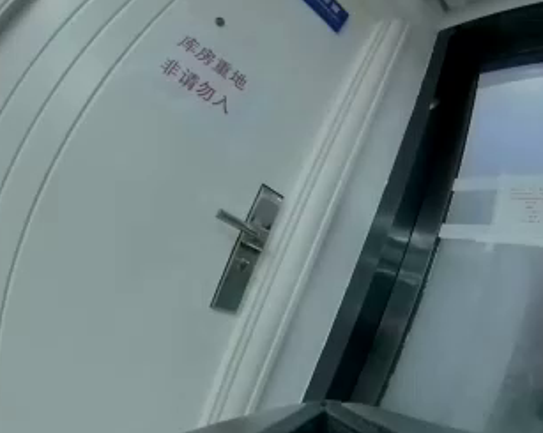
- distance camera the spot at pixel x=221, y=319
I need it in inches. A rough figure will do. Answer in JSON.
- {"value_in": 25}
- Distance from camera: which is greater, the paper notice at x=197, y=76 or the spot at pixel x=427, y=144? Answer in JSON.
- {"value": "spot at pixel x=427, y=144"}
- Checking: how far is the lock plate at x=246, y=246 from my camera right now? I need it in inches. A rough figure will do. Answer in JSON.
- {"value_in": 26}
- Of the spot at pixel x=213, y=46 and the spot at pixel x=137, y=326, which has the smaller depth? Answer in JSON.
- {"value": "spot at pixel x=137, y=326"}
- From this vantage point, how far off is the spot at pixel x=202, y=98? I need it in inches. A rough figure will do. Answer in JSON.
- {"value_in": 25}
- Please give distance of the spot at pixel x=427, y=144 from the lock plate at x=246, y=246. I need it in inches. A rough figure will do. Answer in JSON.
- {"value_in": 31}
